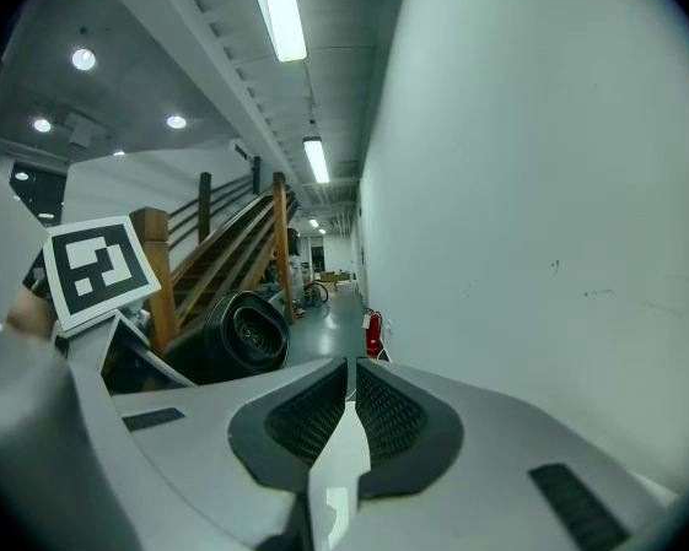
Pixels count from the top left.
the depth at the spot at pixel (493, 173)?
Approx. 0.29 m
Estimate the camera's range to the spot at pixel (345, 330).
Approx. 2.67 m
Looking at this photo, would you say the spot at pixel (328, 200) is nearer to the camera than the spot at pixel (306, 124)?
No
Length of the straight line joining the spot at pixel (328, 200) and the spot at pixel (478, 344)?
Approx. 4.09 m
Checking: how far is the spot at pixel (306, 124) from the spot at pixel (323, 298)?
Approx. 3.53 m
